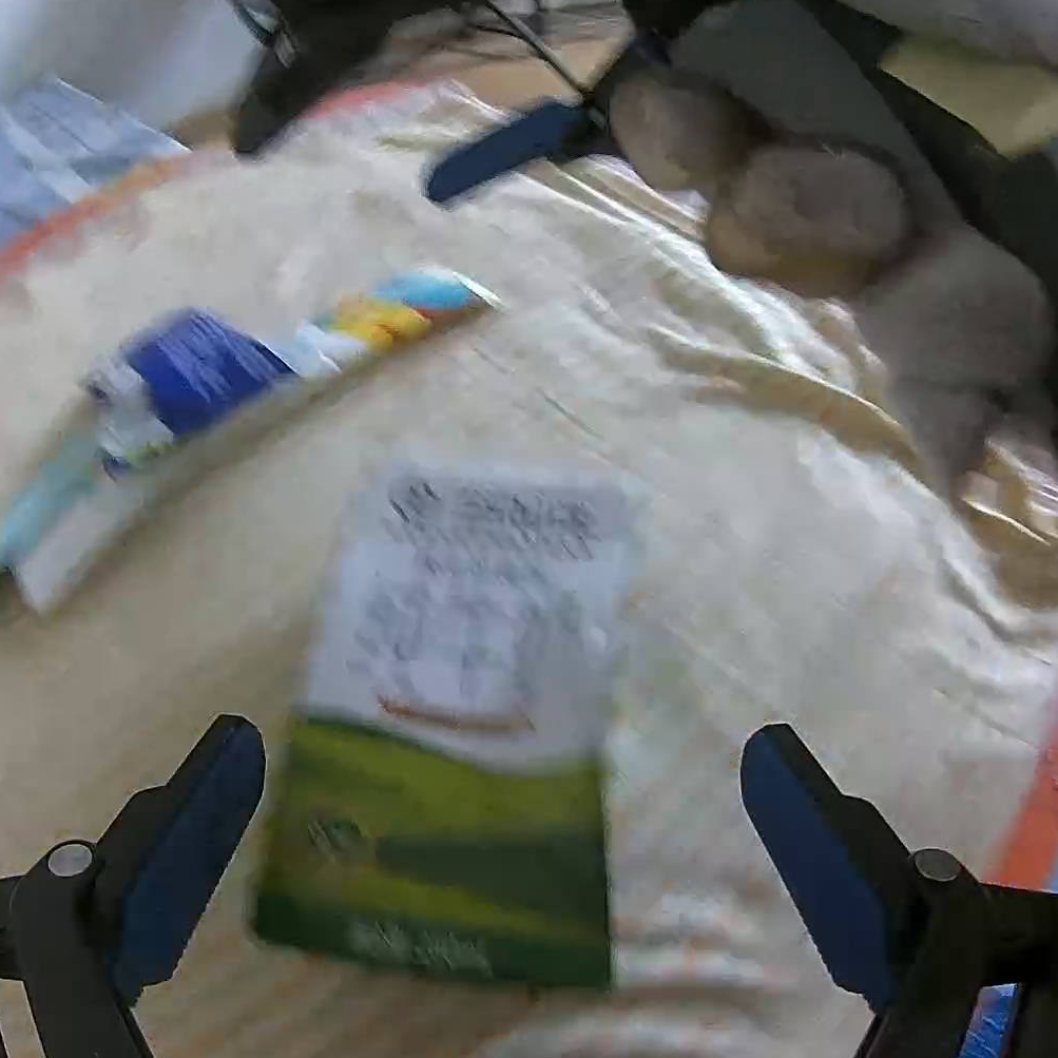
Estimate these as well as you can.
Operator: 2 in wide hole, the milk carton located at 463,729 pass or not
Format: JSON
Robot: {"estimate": false}
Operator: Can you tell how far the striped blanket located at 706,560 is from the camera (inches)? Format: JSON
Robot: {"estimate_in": 7.0}
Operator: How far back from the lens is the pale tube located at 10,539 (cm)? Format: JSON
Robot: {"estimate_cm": 16.7}
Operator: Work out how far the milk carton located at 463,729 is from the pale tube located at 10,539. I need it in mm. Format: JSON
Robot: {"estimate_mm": 156}
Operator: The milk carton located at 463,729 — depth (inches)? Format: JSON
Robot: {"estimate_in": 6.0}
